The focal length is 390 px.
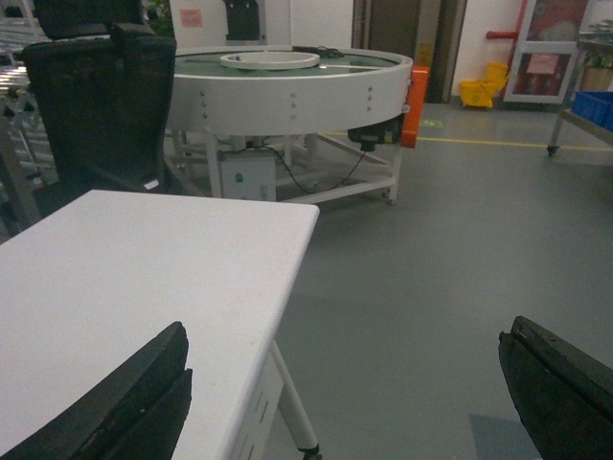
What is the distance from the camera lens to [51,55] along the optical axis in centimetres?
99.3

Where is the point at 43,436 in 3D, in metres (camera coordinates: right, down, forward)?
(-0.045, 0.032, 0.064)

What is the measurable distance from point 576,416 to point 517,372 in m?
0.02

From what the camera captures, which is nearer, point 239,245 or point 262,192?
point 239,245

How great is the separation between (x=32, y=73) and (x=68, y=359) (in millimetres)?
932

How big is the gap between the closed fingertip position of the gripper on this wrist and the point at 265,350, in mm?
367

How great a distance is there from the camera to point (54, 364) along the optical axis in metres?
0.42

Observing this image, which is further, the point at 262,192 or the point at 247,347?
the point at 262,192

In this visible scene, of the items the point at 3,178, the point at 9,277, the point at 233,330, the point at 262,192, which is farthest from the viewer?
the point at 262,192

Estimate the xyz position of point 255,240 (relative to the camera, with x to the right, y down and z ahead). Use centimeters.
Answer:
(-10.1, 0.1, 64.2)

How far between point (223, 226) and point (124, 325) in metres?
0.26

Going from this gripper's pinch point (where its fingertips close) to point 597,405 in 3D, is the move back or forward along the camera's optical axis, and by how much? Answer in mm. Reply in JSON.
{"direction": "back", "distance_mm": 27}

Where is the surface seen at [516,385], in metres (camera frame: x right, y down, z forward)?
(0.050, 0.037, 0.097)

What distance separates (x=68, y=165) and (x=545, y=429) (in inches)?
53.94

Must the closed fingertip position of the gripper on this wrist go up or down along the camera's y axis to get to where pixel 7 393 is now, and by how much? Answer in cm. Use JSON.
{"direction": "down", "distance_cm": 13.2}

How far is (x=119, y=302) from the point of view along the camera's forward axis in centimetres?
51.0

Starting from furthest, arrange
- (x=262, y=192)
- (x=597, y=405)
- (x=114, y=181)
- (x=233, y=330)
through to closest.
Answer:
1. (x=262, y=192)
2. (x=114, y=181)
3. (x=233, y=330)
4. (x=597, y=405)

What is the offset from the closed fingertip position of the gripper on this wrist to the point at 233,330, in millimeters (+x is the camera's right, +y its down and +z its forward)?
(-108, 85, 360)

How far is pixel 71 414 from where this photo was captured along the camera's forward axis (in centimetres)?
6.8

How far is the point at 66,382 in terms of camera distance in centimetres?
39.8

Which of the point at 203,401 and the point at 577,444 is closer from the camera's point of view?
the point at 577,444

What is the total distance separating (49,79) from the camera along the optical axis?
1009mm

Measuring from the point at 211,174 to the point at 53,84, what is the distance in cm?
81.5

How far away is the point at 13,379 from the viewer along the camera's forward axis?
15.85 inches

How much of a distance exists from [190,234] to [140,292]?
160 millimetres

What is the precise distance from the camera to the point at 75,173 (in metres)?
1.19

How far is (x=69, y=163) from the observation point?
3.816ft
